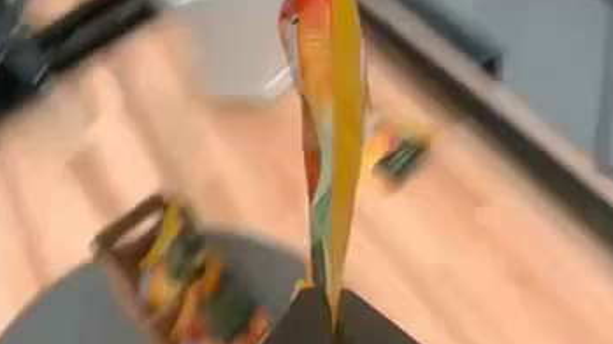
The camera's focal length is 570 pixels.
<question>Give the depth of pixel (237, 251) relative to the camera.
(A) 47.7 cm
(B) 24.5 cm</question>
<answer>A</answer>
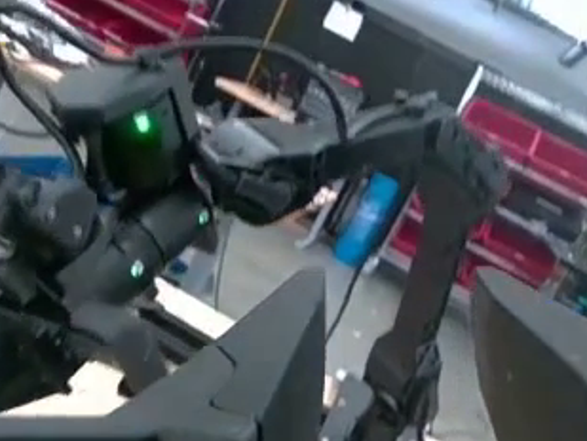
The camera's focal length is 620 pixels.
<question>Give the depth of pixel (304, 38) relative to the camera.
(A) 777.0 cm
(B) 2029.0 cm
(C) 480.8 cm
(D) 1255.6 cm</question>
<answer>C</answer>
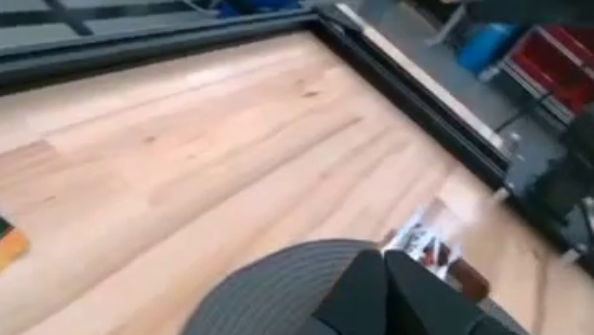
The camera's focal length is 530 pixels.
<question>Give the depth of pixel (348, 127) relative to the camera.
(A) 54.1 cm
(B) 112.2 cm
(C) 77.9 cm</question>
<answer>A</answer>
